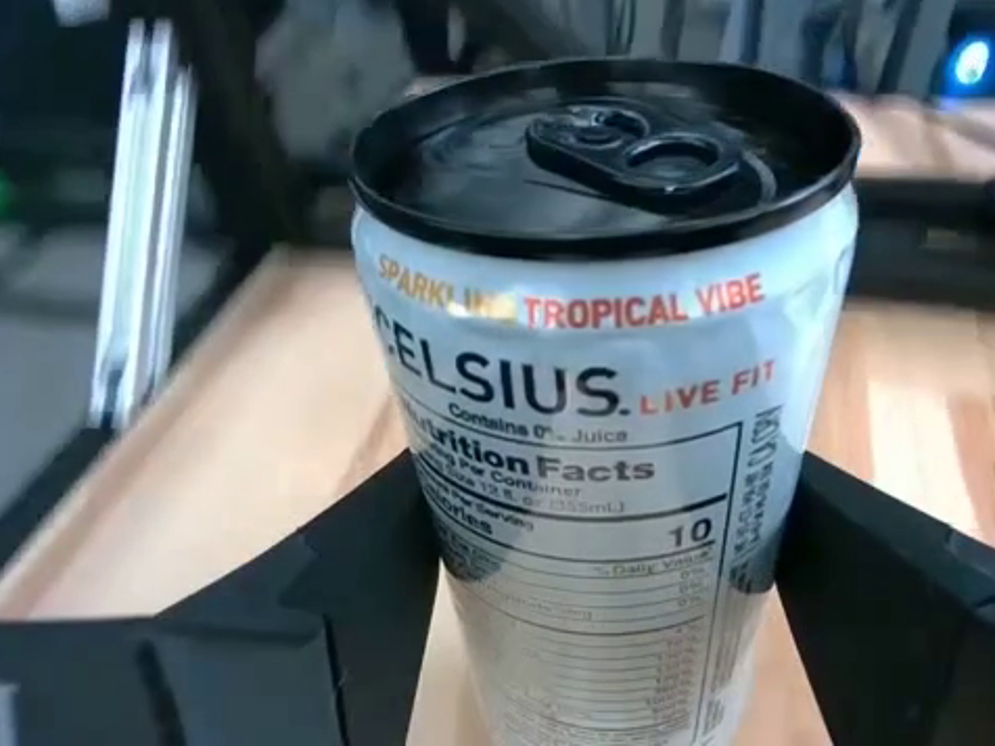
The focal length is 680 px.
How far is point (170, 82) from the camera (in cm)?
26.8
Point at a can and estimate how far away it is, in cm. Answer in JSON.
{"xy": [598, 391], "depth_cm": 6.3}
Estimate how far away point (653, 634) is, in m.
0.083
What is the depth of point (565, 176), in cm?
7.3
